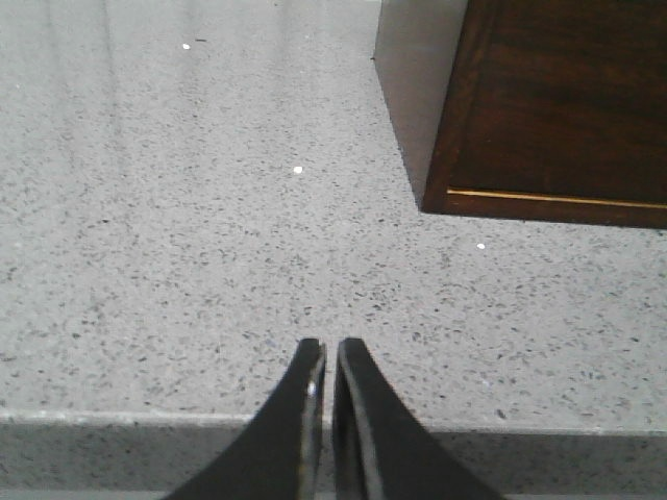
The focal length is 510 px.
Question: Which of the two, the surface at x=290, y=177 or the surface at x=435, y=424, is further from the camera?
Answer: Depth comparison of the surface at x=290, y=177 and the surface at x=435, y=424: the farther is the surface at x=290, y=177.

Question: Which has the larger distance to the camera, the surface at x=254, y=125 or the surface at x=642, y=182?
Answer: Of the surface at x=254, y=125 and the surface at x=642, y=182, the more remote from the camera is the surface at x=254, y=125.

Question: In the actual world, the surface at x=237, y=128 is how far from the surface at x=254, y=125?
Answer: The Euclidean distance from the surface at x=237, y=128 to the surface at x=254, y=125 measures 12 millimeters.

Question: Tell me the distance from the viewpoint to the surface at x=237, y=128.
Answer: The scene depth at the surface at x=237, y=128 is 313 millimeters.

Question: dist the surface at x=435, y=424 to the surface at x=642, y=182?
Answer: Measured point to point, the surface at x=435, y=424 and the surface at x=642, y=182 are 168 millimeters apart.

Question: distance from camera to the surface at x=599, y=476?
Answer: The surface at x=599, y=476 is at a depth of 171 millimeters.

